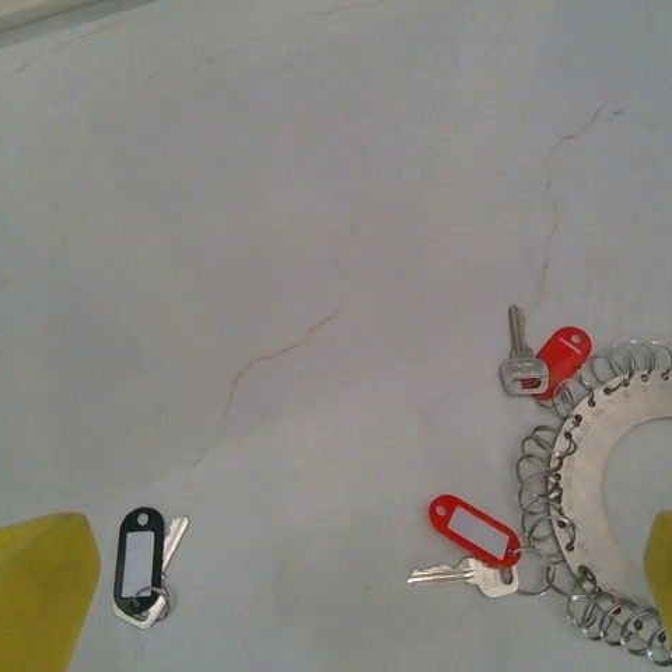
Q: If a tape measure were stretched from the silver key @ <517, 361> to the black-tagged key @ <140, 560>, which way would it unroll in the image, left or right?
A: left
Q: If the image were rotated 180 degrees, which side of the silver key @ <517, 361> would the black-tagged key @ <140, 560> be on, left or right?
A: right
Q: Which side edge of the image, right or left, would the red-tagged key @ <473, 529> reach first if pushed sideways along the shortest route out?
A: right
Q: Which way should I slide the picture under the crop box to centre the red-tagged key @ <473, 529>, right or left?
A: left
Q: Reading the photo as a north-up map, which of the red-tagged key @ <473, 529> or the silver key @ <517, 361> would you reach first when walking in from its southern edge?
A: the red-tagged key
